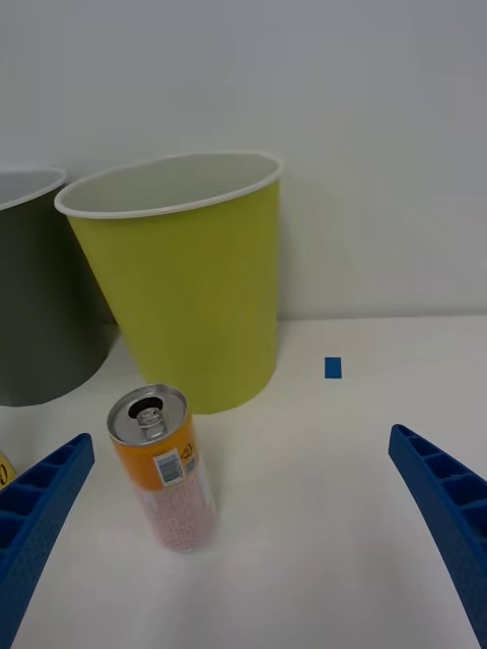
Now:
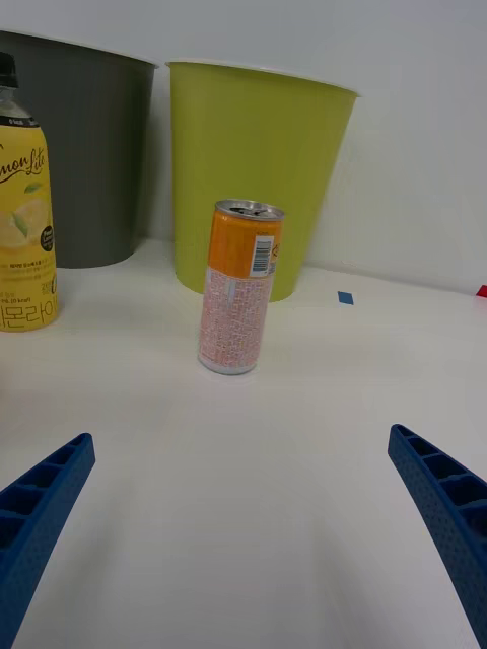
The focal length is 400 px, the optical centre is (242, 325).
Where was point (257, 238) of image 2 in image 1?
[155, 459]
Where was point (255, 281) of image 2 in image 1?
[172, 488]
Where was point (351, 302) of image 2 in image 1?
[339, 375]
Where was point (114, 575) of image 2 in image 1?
out of view
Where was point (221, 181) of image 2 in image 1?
[145, 315]
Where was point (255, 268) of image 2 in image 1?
[167, 479]
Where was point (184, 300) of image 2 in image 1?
hidden
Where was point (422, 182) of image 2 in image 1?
[399, 207]
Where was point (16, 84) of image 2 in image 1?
out of view
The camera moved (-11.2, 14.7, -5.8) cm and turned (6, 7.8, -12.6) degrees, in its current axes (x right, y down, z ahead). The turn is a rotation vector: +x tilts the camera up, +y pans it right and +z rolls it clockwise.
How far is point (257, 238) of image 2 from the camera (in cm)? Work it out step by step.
In image 1: (155, 459)
Lens distortion: small
With the camera's turn undone = (155, 459) rotated by (-6, -7.8, 12.6) degrees = (56, 484)
Parallax in y = 484 − 238 = 246 px
Pixels from centre = 484 − 325 = 159 px
Depth = (focal length × move down − pixels from centre × move ahead) ÷ parallax = (400 × 14.7 − 159 × (-5.8)) ÷ 246 = (5880 − (-922.2)) ÷ 246 = 6802.2 ÷ 246 = 27.7 cm
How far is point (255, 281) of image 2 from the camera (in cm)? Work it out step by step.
In image 1: (172, 488)
Lens distortion: small
With the camera's turn undone = (172, 488) rotated by (-6, -7.8, 12.6) degrees = (67, 519)
Parallax in y = 519 − 281 = 238 px
Pixels from centre = 519 − 325 = 194 px
Depth = (focal length × move down − pixels from centre × move ahead) ÷ parallax = (400 × 14.7 − 194 × (-5.8)) ÷ 238 = (5880 − (-1125.2)) ÷ 238 = 7005.2 ÷ 238 = 29.4 cm
